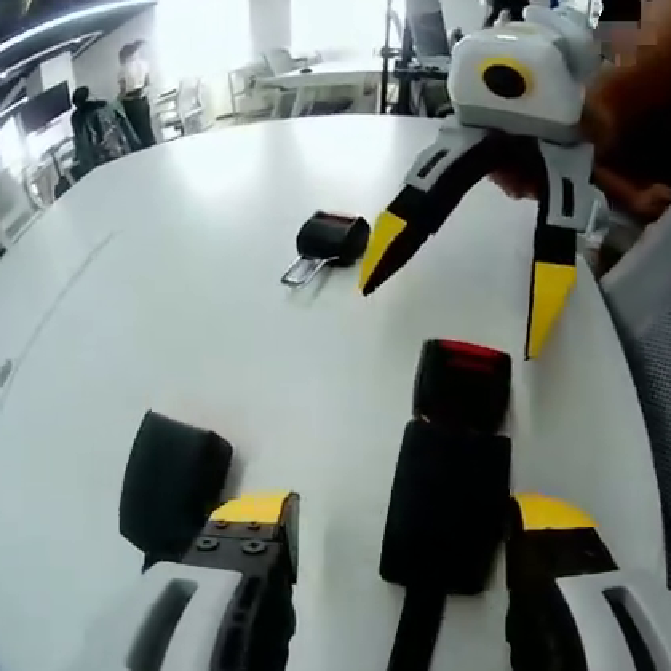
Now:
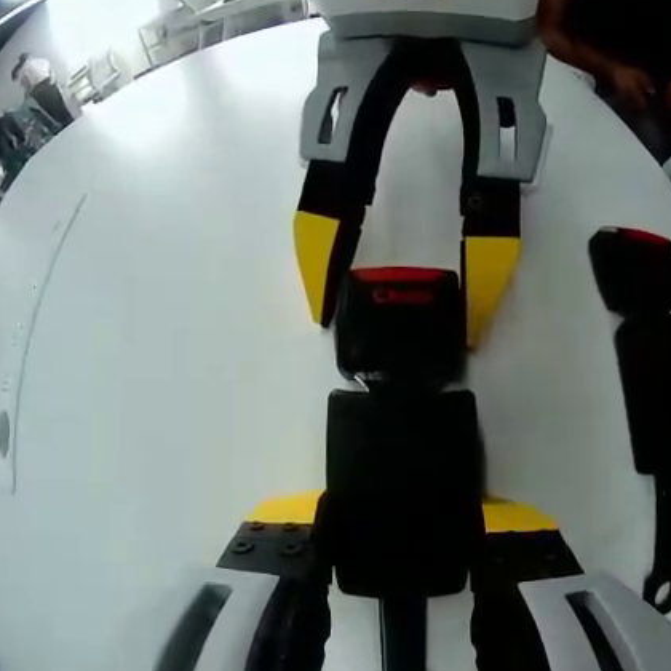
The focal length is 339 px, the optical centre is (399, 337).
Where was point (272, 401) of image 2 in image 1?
[148, 409]
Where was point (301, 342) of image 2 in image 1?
[177, 379]
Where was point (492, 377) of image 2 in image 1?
[274, 441]
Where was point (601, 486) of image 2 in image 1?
[333, 566]
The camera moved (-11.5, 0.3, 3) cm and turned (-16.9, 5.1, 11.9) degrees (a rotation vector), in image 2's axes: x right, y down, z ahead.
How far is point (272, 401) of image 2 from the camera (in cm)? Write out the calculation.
In image 1: (148, 409)
Lens distortion: too large to triangulate
Depth by eye ~ 13.8 cm
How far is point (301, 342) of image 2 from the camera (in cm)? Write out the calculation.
In image 1: (177, 379)
Lens distortion: too large to triangulate
Depth by eye ~ 14.9 cm
